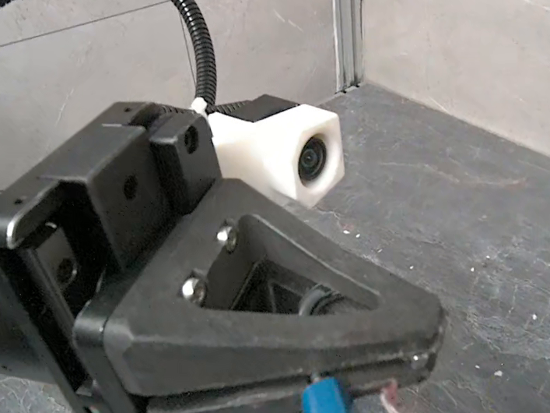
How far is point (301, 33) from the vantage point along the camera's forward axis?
861mm

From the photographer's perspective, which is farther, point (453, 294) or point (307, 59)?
point (307, 59)

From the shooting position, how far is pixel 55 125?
709 mm

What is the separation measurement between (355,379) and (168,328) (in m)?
0.049

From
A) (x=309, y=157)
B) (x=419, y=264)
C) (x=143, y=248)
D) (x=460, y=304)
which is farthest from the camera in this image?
(x=419, y=264)

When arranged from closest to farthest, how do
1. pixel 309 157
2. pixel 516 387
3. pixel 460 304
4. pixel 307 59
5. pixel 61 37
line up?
pixel 309 157 → pixel 516 387 → pixel 460 304 → pixel 61 37 → pixel 307 59

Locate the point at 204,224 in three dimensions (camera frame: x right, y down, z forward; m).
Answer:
(-0.020, 0.005, 0.158)

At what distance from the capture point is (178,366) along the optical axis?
0.129 metres

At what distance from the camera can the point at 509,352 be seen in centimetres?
40.7

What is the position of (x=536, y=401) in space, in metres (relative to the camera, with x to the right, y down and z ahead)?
(0.196, 0.137, 0.371)

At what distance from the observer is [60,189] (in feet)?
0.438

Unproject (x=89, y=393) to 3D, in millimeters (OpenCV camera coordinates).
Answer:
(-50, 48, 147)

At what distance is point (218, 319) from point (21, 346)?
6.3 cm

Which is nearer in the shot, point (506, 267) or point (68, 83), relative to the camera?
point (506, 267)

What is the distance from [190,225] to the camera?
15.8 cm

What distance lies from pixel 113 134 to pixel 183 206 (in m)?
0.028

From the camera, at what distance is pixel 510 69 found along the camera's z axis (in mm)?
659

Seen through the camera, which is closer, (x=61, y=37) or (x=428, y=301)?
(x=428, y=301)

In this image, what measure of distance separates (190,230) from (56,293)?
0.038 meters

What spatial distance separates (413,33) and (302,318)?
73.7 cm

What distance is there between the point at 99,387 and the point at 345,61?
84.0cm

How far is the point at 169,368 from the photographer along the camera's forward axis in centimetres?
13.0

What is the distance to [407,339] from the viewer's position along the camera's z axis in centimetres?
12.9
